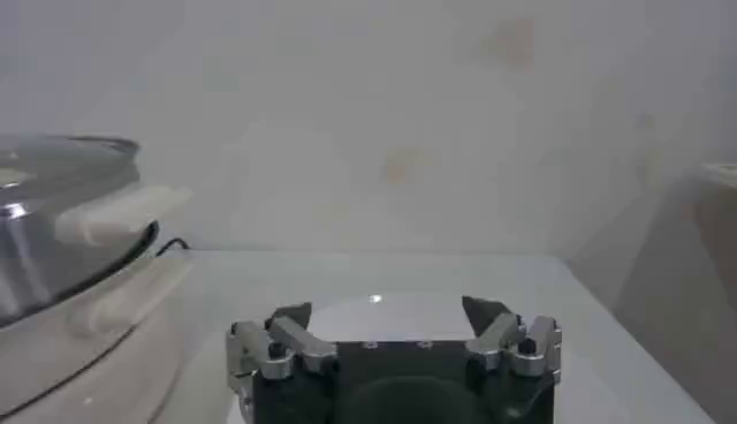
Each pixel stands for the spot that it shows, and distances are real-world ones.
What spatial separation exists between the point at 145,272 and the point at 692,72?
693 millimetres

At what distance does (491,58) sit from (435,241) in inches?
11.08

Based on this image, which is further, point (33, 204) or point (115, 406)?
point (115, 406)

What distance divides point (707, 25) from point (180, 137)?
0.749 meters

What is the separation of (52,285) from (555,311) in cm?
48.7

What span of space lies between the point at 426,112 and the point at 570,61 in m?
0.204

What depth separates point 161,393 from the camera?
0.340 metres

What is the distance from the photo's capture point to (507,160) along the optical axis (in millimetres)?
560

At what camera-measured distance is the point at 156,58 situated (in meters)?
0.533

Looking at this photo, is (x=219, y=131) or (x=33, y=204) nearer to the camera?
(x=33, y=204)

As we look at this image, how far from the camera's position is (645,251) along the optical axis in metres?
0.604

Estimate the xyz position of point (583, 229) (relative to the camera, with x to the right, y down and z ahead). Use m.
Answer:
(0.338, 0.020, 0.594)

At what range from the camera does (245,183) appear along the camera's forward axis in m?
0.593

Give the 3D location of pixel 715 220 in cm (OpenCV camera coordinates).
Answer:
(54.0, 0.5, 58.1)

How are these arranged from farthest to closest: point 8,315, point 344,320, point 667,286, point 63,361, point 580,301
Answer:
point 667,286
point 580,301
point 344,320
point 63,361
point 8,315

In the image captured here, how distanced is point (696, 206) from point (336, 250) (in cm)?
56.7

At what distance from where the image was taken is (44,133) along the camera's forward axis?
0.583 m

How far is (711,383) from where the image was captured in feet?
2.252

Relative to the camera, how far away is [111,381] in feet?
0.881

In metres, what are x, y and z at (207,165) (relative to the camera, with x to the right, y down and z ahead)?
(-0.256, -0.081, 0.585)

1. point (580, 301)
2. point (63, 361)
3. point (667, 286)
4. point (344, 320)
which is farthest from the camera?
point (667, 286)

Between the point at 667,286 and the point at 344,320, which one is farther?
the point at 667,286

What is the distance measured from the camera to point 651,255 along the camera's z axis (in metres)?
0.606
